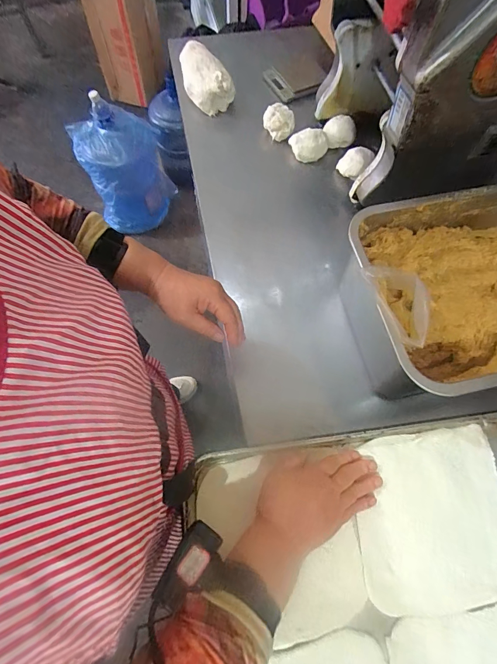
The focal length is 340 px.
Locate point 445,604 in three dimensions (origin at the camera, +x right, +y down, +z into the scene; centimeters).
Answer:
(21.9, 30.2, 38.0)

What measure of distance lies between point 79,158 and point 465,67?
1.253 meters

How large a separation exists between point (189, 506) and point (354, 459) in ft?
0.670

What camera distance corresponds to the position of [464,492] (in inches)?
16.75

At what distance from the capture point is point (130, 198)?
1.424 metres

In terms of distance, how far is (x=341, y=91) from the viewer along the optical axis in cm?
66.7

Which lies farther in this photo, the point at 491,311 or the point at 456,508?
the point at 491,311

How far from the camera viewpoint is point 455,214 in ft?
1.666

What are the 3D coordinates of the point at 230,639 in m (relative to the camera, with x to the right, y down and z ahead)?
(-0.013, 0.231, 0.258)

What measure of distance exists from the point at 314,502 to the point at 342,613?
12.9 cm

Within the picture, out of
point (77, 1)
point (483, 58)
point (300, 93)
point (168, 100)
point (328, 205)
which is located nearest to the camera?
point (483, 58)

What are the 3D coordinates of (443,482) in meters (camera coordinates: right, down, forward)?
(0.243, 0.188, 0.428)

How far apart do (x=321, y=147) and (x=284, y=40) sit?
1.314 ft

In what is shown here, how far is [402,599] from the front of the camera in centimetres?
38.1

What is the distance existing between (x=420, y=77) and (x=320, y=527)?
0.531 metres

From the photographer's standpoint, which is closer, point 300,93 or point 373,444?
point 373,444

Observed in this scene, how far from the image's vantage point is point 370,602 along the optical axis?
0.380 meters

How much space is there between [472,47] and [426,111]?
0.227 ft

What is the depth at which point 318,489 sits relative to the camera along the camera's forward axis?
1.232ft

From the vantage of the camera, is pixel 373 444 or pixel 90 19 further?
pixel 90 19

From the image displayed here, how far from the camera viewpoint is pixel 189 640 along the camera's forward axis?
25.8cm

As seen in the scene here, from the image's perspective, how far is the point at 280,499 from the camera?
360 mm

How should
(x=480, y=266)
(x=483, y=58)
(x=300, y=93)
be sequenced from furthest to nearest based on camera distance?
(x=300, y=93) > (x=480, y=266) > (x=483, y=58)
